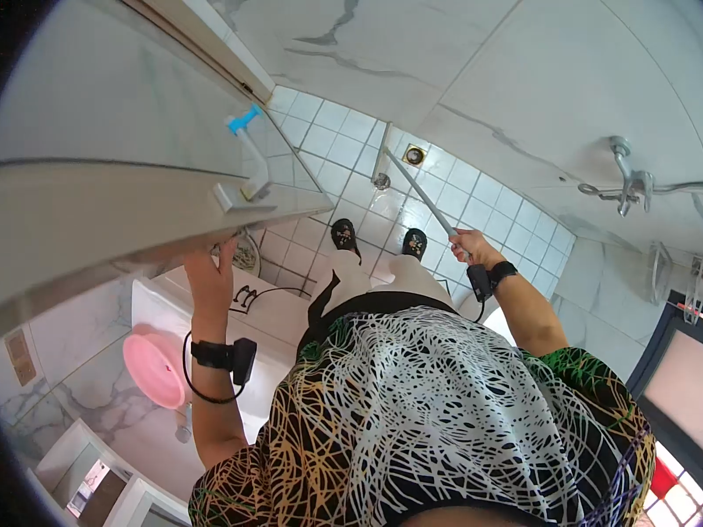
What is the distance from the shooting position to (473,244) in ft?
1.73

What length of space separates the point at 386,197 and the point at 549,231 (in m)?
0.97

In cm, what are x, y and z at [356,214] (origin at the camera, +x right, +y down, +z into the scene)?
(2.1, -24.1, 132.1)

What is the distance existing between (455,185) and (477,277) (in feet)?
3.13

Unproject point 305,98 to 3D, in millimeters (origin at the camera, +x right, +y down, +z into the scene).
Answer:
(-258, -840, 1192)

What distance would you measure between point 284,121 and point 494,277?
1.24m

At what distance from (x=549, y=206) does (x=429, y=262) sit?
0.74 meters

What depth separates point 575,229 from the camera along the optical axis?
1115 millimetres

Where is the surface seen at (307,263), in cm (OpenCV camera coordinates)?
(-22.3, -0.2, 137.1)

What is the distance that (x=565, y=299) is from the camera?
120.9cm

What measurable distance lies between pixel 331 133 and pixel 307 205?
14.97 inches

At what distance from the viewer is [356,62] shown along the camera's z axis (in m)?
0.71

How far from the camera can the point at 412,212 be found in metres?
1.31

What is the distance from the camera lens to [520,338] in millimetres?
371

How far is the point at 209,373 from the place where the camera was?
0.32m

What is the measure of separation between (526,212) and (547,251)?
0.29 meters

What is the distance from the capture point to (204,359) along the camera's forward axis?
1.059 feet

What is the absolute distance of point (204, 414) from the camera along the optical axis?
0.32 metres
